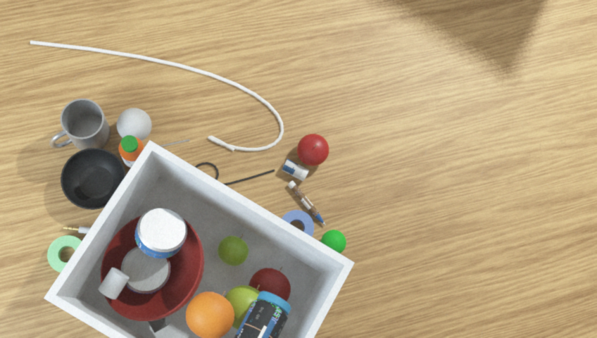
Checking the ball located at (334, 240) against the jar located at (265, 317), the farther from the camera turns out to be the ball.
A straight line from the bottle located at (130, 149) to the marker located at (305, 201) would be 0.4 meters long.
In this image, the surface at (526, 250) is behind the bottle located at (130, 149) by roughly 0.2 meters.
In camera coordinates, the marker located at (305, 201) has a depth of 1.4 meters.
The camera's distance to the surface at (134, 333) comes out to 1.2 meters.
The surface at (147, 205) is at a depth of 1.3 meters.
From the look of it, the surface at (469, 120) is 1.5 meters from the camera.
Looking through the camera, the surface at (227, 123) is about 1.4 meters away.
